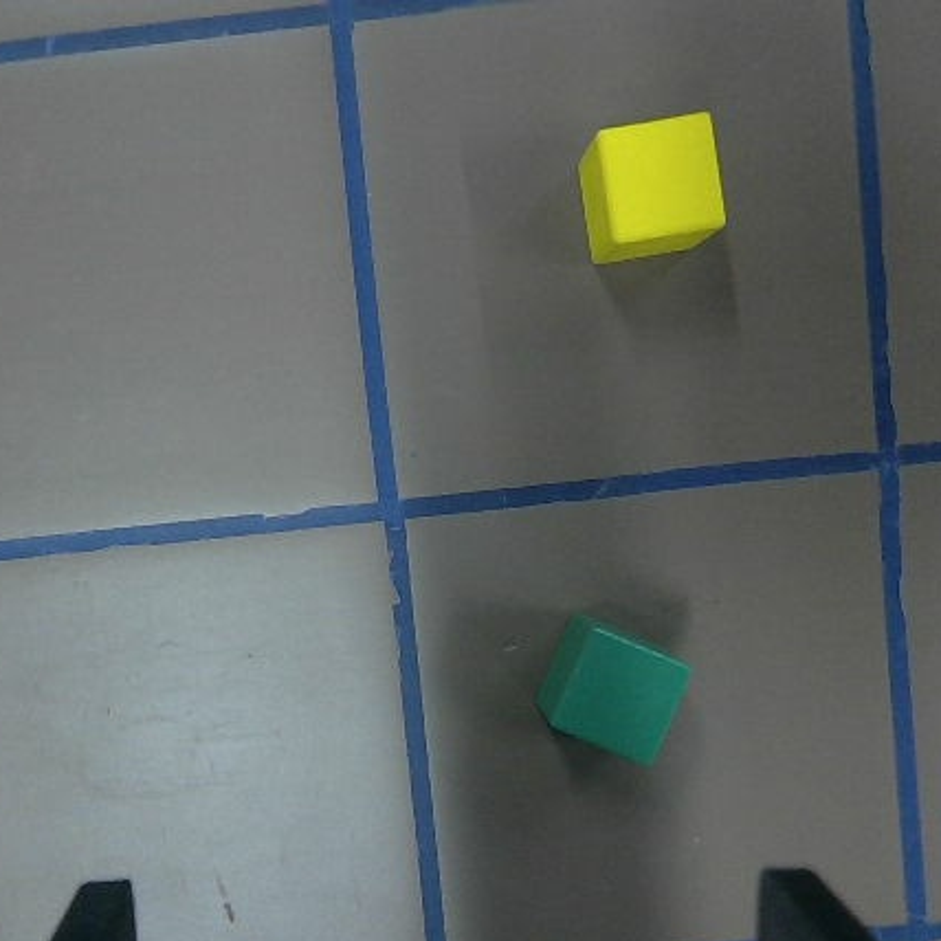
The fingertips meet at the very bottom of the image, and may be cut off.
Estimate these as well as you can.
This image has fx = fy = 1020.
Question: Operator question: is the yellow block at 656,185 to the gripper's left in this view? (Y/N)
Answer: N

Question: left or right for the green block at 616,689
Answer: right

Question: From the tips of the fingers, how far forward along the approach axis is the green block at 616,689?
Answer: 29.7 centimetres

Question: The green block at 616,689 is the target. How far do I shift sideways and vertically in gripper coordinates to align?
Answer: 10.1 centimetres to the right / 4.7 centimetres down

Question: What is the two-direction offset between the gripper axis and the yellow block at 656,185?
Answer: 11.4 centimetres to the right / 17.5 centimetres up

